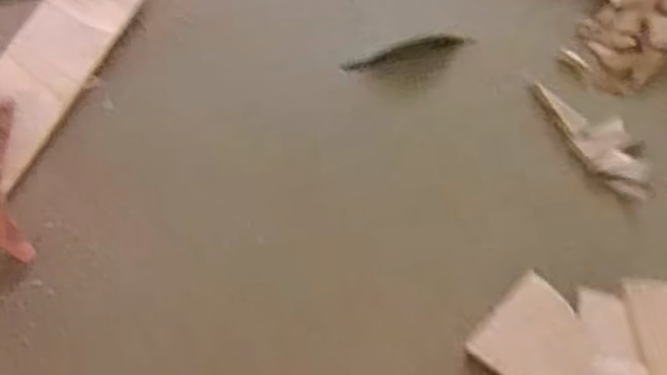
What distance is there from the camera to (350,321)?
0.666 meters

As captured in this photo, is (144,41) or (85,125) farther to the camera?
(144,41)

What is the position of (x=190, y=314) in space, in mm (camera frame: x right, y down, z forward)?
(-138, 121, 639)

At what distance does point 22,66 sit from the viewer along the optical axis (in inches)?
26.30

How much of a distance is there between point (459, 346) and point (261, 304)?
0.587 ft

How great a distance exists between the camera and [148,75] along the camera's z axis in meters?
0.733

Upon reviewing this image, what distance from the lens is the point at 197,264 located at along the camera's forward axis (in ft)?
2.167

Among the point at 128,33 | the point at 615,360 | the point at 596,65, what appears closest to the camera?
the point at 615,360

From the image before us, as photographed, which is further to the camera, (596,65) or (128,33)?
(596,65)

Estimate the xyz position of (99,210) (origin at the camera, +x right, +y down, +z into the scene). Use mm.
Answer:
(-233, 23, 648)

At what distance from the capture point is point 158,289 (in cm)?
64.0

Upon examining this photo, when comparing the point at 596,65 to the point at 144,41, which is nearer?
the point at 144,41

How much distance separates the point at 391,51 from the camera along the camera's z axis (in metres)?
0.800

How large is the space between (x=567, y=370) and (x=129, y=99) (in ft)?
1.584

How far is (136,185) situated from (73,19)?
0.692 feet

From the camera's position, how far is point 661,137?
2.640 feet

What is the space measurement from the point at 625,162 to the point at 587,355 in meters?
0.220

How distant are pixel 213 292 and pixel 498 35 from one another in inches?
17.31

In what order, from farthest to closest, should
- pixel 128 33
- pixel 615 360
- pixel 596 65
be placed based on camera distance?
1. pixel 596 65
2. pixel 128 33
3. pixel 615 360

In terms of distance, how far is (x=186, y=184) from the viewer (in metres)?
0.687

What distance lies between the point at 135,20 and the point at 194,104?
4.92 inches

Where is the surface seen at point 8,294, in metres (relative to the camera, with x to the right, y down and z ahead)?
(-0.300, 0.100, 0.585)

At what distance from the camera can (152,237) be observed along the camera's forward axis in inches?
25.77
